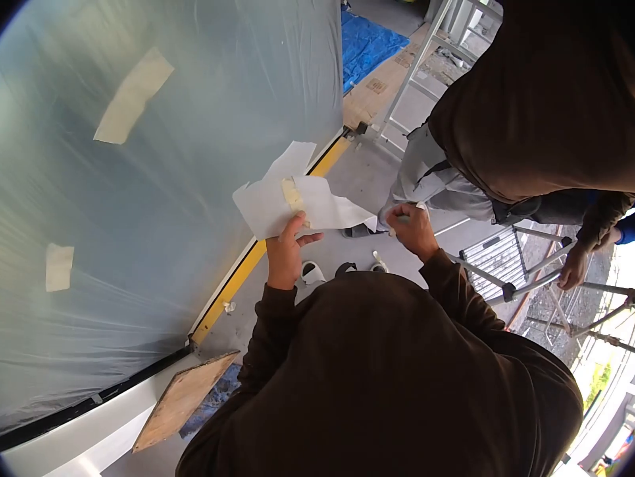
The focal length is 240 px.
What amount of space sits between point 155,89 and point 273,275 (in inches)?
16.22

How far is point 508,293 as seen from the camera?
543 mm

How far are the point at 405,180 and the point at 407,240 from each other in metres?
0.458

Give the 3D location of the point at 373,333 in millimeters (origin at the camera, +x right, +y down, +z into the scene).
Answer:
(67, 112, 269)

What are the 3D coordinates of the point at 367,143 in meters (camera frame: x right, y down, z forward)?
(0.301, -0.573, 1.373)

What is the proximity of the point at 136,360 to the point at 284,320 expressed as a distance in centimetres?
98.9

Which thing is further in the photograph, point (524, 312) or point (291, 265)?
point (524, 312)

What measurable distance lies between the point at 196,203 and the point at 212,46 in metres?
0.469

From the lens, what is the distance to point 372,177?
1380 mm

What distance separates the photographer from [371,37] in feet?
4.803

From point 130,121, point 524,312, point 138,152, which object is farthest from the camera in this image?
point 524,312

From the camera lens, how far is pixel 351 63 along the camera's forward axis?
1446 millimetres

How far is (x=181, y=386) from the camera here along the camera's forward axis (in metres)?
0.887

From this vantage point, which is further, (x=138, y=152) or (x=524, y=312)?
(x=524, y=312)

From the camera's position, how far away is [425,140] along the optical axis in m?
0.595

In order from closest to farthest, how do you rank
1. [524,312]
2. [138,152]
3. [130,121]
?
[130,121] < [138,152] < [524,312]

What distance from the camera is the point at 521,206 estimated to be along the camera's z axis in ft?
1.461

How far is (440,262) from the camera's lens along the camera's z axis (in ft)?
1.254

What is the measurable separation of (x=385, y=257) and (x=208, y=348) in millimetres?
1303

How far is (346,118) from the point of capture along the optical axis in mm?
1425

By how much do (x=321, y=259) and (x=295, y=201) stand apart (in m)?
0.947

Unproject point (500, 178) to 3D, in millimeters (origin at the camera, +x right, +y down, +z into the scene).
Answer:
(376, -126, 385)
